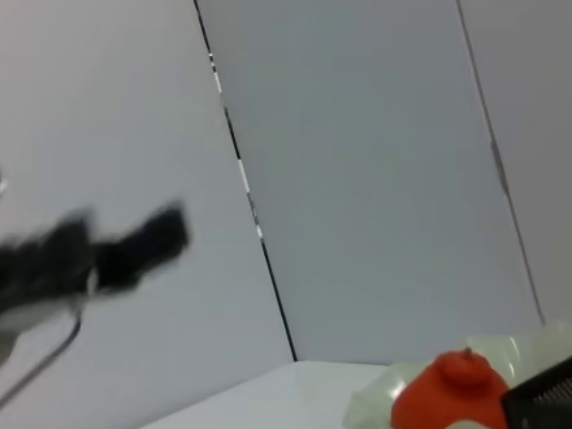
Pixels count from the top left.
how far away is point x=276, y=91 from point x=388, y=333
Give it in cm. 31.1
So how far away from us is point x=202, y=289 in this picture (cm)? 98.3
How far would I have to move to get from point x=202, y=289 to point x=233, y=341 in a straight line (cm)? 7.9
